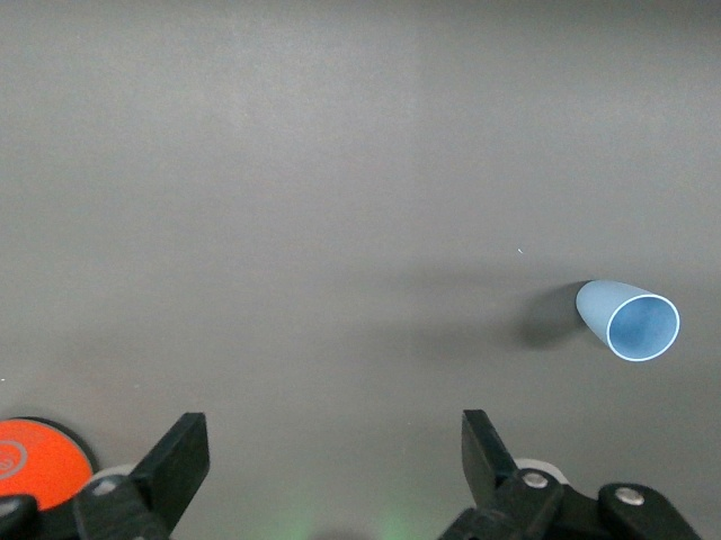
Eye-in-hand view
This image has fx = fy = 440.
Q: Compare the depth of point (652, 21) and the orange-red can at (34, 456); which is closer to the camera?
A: point (652, 21)
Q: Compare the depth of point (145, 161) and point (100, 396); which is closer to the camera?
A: point (145, 161)
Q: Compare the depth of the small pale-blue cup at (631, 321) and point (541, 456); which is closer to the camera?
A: the small pale-blue cup at (631, 321)
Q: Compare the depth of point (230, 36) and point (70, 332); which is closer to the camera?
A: point (230, 36)
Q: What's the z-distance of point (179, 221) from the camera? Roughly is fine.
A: 55 cm
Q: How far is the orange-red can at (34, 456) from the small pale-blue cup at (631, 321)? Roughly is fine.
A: 80 cm
